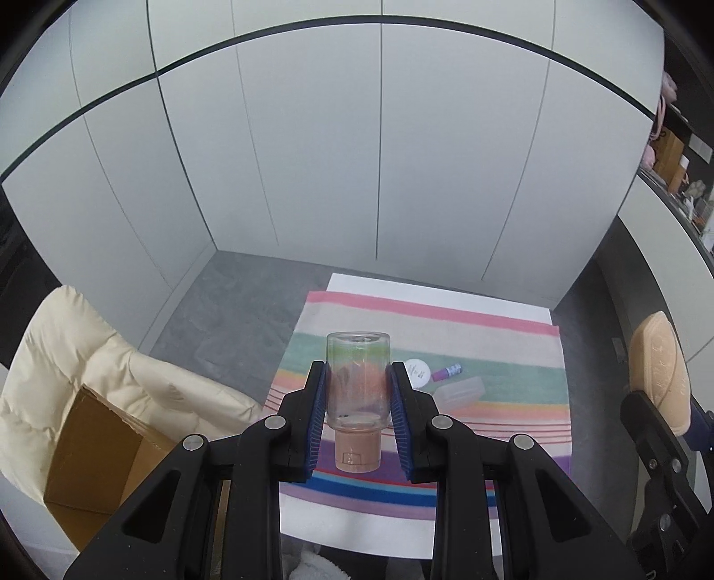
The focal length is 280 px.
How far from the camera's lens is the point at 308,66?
57.9 cm

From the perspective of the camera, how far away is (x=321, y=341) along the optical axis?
512 mm

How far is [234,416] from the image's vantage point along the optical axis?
41.0cm

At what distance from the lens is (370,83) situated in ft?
2.053

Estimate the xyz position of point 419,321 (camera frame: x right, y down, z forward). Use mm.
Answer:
(134, 42, 550)

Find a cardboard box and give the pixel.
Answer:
(89, 469)

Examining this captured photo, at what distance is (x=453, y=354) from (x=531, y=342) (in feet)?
0.687

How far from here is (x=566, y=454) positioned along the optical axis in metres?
0.359

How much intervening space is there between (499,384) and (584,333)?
1053mm

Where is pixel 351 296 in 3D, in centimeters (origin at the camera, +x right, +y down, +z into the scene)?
(-0.5, -0.9, 57.6)

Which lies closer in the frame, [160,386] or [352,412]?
[352,412]

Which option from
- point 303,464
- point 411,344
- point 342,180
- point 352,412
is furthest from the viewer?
point 342,180

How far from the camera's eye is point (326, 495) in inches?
13.76

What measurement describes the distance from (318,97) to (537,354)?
92.1cm

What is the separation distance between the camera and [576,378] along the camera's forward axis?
2.908 feet

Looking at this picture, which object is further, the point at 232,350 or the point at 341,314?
the point at 232,350

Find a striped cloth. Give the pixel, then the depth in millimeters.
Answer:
(513, 357), 502 millimeters

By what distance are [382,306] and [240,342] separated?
74.1 centimetres

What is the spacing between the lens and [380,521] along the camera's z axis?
326mm
